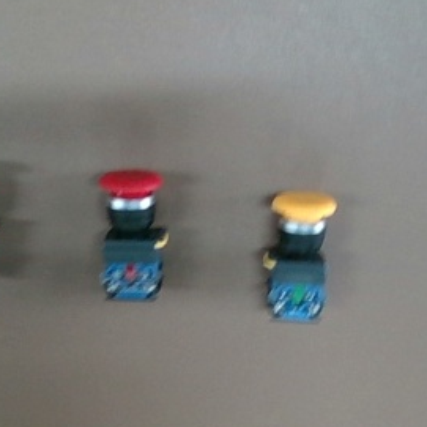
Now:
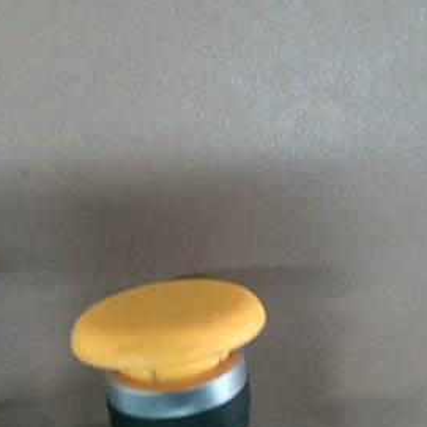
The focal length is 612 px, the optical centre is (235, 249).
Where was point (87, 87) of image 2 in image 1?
[234, 114]
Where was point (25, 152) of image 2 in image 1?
[207, 135]
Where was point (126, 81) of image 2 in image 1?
[249, 114]
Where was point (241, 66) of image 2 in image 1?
[291, 114]
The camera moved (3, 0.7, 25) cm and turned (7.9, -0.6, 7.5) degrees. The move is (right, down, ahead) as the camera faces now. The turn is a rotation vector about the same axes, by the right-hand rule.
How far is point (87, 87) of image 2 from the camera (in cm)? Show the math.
In image 1: (234, 114)
Lens distortion: small
With the camera's turn undone = (234, 114) rotated by (-7.9, 0.6, -7.5) degrees = (229, 201)
Parallax in x = 229 - 87 = 142 px
Pixels from centre = 229 - 235 = -6 px
Depth = (focal length * move right - pixels from centre * move ahead) / parallax = (612 * 3 - (-6) * 25) / 142 = (1836 - (-150)) / 142 = 1986 / 142 = 14.0 cm
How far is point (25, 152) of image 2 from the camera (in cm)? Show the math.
In image 1: (207, 135)
Lens distortion: small
With the camera's turn undone = (207, 135) rotated by (-7.9, 0.6, -7.5) degrees = (205, 225)
Parallax in x = 205 - 25 = 180 px
Pixels from centre = 205 - 235 = -30 px
Depth = (focal length * move right - pixels from centre * move ahead) / parallax = (612 * 3 - (-30) * 25) / 180 = (1836 - (-750)) / 180 = 2586 / 180 = 14.4 cm
